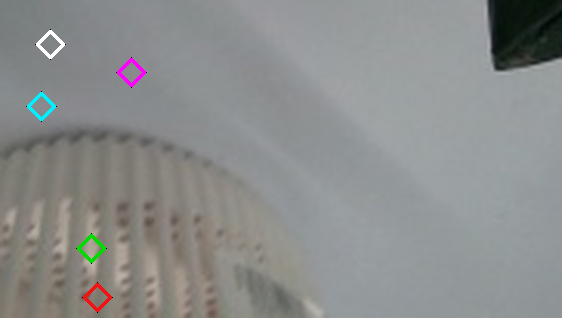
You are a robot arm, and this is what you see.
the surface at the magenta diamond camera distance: 20.3 cm
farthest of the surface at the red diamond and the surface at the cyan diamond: the surface at the cyan diamond
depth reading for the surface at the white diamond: 19.1 cm
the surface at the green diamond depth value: 18.3 cm
